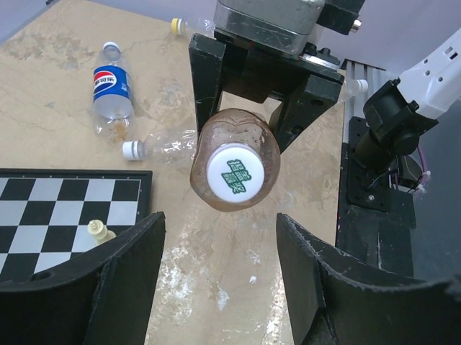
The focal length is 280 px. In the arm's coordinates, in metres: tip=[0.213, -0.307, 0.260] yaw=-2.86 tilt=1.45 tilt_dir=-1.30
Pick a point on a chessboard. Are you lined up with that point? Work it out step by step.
Chessboard: at (48, 206)
Spot straight below the gripper: (210, 305)
Offset right in the image ≈ -0.219 m
Offset up in the image ≈ 0.112 m
Image right, in the arm's axes = (cos(yaw), sin(yaw)) = (cos(-2.86), sin(-2.86)) = (-0.961, -0.278)
Image up, in the arm's axes = (-sin(yaw), cos(yaw)) = (0.278, -0.961)
Move = offset right * image right + offset up * image up = -0.219 * (-0.961, -0.278) + 0.112 * (0.278, -0.961) = (0.242, -0.047) m
Target = tip + move = (0.213, -0.307) + (0.242, -0.047) = (0.455, -0.354) m
Length of the move = sqrt(0.242^2 + (-0.047)^2) = 0.247 m
Lined up (within 0.02 m)? 0.247 >= 0.02, so no
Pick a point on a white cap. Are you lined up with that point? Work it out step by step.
White cap: at (234, 168)
Spot straight below the gripper: (210, 305)
Offset right in the image ≈ 0.005 m
Offset up in the image ≈ 0.018 m
Image right, in the arm's axes = (cos(yaw), sin(yaw)) = (cos(-2.86), sin(-2.86)) = (-0.961, -0.278)
Image up, in the arm's axes = (-sin(yaw), cos(yaw)) = (0.278, -0.961)
Move = offset right * image right + offset up * image up = 0.005 * (-0.961, -0.278) + 0.018 * (0.278, -0.961) = (0.000, -0.019) m
Target = tip + move = (0.213, -0.307) + (0.000, -0.019) = (0.213, -0.326) m
Length of the move = sqrt(0.000^2 + (-0.019)^2) = 0.019 m
Lined up (within 0.02 m)? 0.019 < 0.02, so yes
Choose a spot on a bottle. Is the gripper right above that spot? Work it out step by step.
Bottle: at (112, 113)
Spot straight below the gripper: (210, 305)
Offset right in the image ≈ -0.169 m
Offset up in the image ≈ 0.274 m
Image right, in the arm's axes = (cos(yaw), sin(yaw)) = (cos(-2.86), sin(-2.86)) = (-0.961, -0.278)
Image up, in the arm's axes = (-sin(yaw), cos(yaw)) = (0.278, -0.961)
Move = offset right * image right + offset up * image up = -0.169 * (-0.961, -0.278) + 0.274 * (0.278, -0.961) = (0.239, -0.216) m
Target = tip + move = (0.213, -0.307) + (0.239, -0.216) = (0.452, -0.523) m
Length of the move = sqrt(0.239^2 + (-0.216)^2) = 0.322 m
Lined up (within 0.02 m)? 0.322 >= 0.02, so no
